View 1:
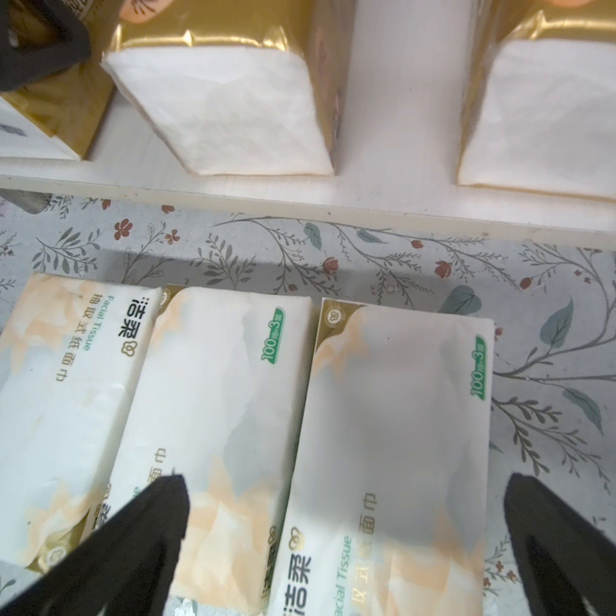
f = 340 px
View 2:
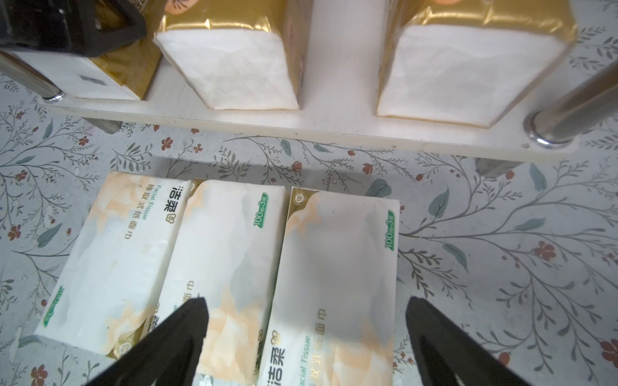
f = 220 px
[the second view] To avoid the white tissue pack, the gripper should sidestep right.
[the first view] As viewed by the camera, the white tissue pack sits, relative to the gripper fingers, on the left.
